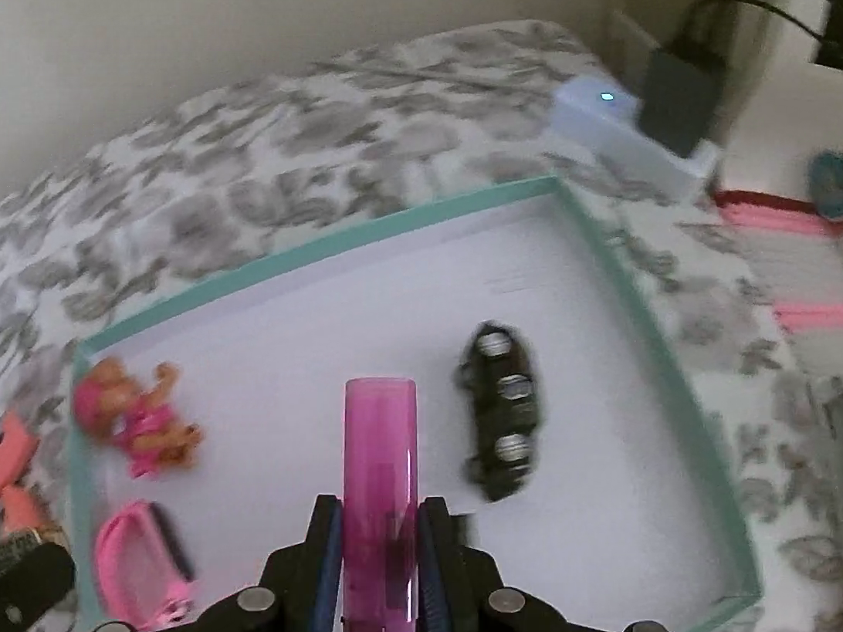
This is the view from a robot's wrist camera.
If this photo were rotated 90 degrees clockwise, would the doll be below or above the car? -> above
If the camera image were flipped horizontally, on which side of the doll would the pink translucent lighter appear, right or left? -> left
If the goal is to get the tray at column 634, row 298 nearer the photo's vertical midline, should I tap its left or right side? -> right
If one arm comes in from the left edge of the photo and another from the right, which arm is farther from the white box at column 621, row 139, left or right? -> left
